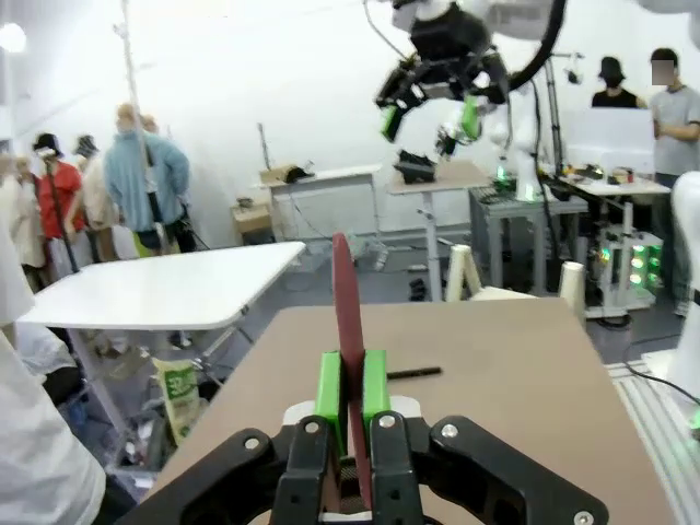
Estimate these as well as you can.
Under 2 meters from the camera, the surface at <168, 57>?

nope

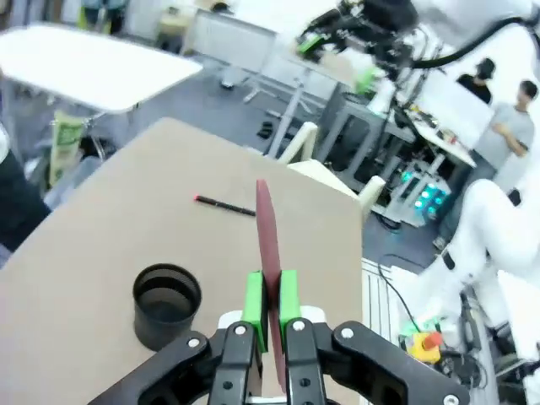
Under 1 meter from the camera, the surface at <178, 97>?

nope

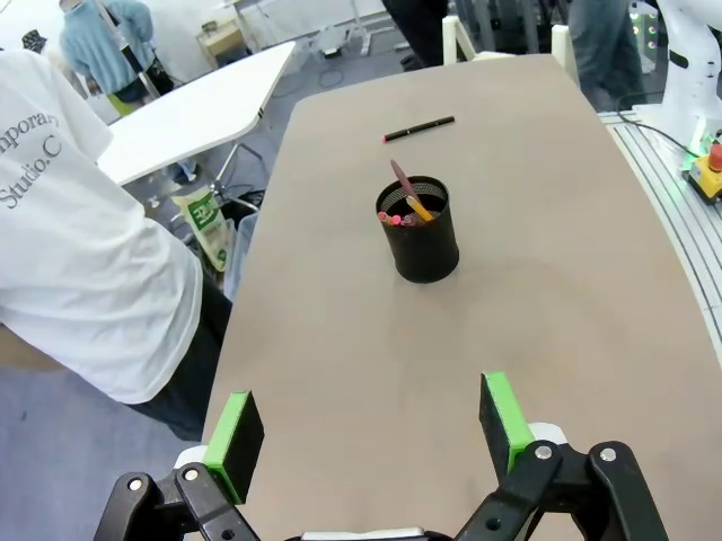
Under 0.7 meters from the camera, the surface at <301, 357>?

yep

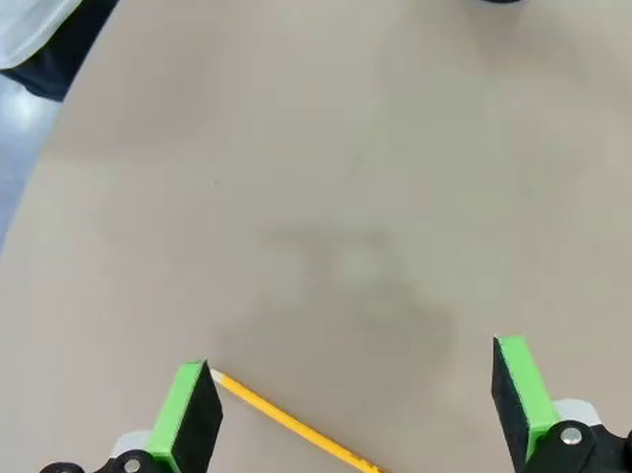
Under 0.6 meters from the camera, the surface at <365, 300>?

yep

